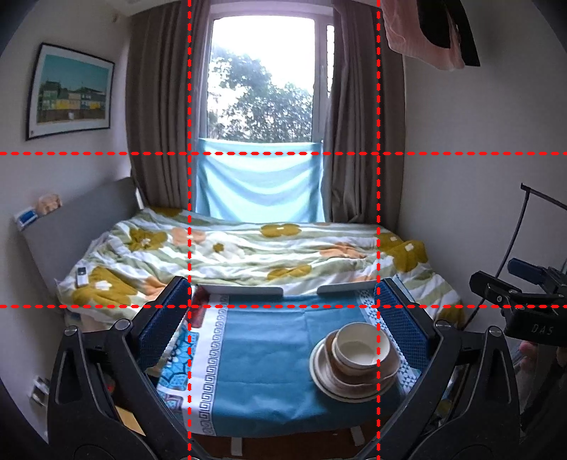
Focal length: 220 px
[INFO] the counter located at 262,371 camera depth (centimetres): 41
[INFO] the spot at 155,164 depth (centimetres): 155
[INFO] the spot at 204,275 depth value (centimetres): 105
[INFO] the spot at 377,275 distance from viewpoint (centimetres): 104
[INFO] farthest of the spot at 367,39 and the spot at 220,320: spot at 367,39
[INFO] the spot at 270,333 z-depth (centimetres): 53
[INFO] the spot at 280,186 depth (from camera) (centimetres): 178
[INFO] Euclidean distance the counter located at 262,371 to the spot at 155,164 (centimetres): 173
